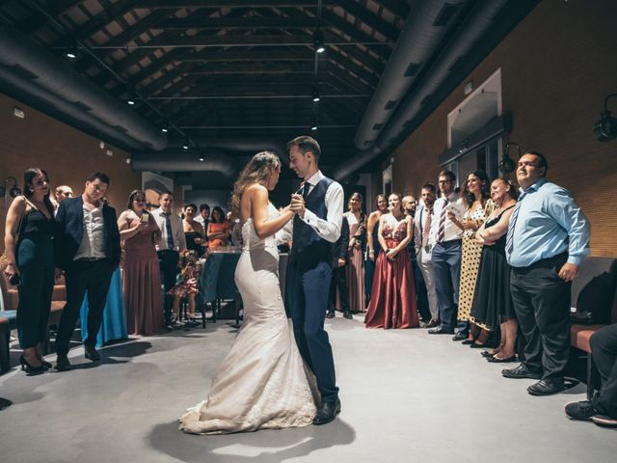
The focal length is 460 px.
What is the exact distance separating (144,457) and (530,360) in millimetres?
2628

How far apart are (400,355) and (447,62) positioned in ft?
12.9

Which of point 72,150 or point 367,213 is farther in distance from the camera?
point 367,213

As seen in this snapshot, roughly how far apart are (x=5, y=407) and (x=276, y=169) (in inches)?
86.2

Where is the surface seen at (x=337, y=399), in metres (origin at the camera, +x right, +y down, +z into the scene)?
(0.16, 0.94, 2.57)

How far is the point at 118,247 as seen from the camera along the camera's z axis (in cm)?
404

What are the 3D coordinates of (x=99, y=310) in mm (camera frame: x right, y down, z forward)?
(-1790, 674, 3947)

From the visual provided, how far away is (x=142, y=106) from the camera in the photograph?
472 inches

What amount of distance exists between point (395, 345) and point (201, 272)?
7.96ft

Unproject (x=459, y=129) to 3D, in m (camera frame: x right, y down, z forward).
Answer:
(2.25, -1.52, 6.86)

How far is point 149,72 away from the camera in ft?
30.9

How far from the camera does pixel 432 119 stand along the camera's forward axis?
8078 mm

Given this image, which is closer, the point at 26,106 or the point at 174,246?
the point at 174,246

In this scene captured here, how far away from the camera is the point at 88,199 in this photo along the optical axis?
392 cm

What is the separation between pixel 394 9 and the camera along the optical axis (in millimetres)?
6305

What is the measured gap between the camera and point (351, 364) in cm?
369

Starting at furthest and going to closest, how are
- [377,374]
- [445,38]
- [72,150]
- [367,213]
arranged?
[367,213] → [72,150] → [445,38] → [377,374]

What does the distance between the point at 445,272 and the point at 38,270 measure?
3.78m

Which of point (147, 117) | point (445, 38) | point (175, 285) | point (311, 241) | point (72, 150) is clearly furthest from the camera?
point (147, 117)

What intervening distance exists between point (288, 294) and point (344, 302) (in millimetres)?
3756

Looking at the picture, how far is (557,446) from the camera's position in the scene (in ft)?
7.10

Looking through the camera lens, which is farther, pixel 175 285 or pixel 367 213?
pixel 367 213

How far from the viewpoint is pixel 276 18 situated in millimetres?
7879
